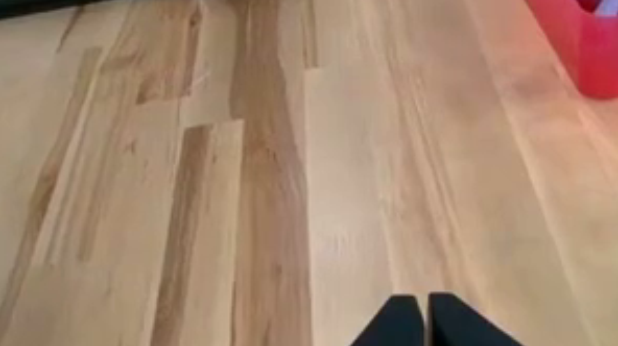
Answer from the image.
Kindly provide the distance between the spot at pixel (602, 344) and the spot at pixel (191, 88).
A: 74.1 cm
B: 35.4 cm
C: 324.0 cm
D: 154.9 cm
B
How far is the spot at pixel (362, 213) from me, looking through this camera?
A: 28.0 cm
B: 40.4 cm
B
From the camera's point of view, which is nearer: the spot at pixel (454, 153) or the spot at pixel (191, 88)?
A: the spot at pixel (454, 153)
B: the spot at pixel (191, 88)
A
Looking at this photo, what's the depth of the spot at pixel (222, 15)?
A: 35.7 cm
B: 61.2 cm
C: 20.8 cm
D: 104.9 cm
B
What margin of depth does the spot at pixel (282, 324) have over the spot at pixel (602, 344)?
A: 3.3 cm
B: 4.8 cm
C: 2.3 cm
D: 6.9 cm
B
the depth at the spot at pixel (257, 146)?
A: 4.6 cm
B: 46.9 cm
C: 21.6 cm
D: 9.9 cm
B
